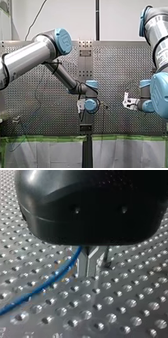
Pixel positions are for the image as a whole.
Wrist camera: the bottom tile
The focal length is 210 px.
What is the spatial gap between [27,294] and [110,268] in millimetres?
94

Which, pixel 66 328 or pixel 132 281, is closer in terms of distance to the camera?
pixel 66 328

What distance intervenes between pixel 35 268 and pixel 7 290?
0.136ft

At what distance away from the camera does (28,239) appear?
0.262 metres

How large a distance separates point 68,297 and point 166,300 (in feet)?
0.292

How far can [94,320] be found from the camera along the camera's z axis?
16.6 centimetres

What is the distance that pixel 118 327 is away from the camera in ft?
0.537

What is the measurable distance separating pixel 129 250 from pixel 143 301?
9.1 centimetres

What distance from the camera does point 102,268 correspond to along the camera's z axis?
229 millimetres

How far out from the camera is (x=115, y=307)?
181 millimetres

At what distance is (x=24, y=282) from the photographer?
0.192 metres

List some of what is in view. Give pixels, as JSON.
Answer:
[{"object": "blue cable", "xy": [35, 291]}]

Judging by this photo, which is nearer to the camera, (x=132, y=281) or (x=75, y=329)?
(x=75, y=329)

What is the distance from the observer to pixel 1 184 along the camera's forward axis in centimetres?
44.3

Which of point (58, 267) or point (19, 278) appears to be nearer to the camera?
point (19, 278)

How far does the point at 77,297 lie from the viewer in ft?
0.606

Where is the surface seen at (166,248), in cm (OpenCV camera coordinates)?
(10.8, -0.7, 29.0)

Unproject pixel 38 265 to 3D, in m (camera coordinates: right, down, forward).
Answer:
(-0.047, 0.012, 0.217)
